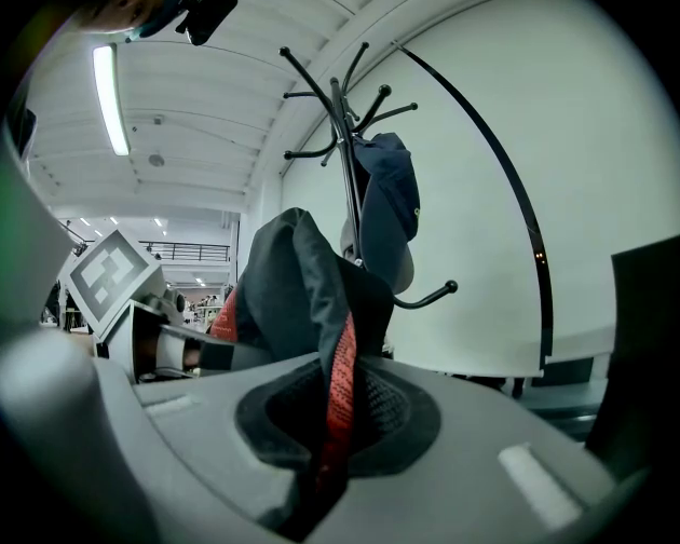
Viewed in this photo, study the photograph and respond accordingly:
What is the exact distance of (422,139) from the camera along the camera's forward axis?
510mm

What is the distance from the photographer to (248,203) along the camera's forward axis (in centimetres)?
244.5

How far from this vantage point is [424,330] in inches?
20.32

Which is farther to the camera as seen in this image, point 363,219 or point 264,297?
point 363,219

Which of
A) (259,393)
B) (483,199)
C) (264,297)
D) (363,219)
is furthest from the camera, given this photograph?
(483,199)

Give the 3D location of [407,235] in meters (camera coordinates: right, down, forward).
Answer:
(0.090, -0.048, 0.204)

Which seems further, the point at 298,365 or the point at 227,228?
the point at 227,228

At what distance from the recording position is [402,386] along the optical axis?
6.2 cm

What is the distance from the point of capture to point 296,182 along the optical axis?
1448 mm

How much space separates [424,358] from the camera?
0.503 metres

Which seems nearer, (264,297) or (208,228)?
(264,297)

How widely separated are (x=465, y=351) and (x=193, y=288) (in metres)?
8.637

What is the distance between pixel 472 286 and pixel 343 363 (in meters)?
0.507

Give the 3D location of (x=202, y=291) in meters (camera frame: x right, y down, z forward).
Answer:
(-5.951, 0.859, 5.824)

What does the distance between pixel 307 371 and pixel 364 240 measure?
5.32 inches

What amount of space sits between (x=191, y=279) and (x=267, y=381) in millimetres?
8634

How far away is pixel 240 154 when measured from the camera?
166.7 cm

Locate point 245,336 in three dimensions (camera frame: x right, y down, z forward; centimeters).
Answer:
(-8.2, 5.6, 12.5)

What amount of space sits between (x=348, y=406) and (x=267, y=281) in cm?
9.7

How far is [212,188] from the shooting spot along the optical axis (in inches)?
83.41

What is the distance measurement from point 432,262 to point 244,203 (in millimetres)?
3067

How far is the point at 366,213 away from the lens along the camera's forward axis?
0.564 ft

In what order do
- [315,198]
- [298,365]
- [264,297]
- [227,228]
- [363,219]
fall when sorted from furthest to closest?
[227,228] → [315,198] → [363,219] → [264,297] → [298,365]
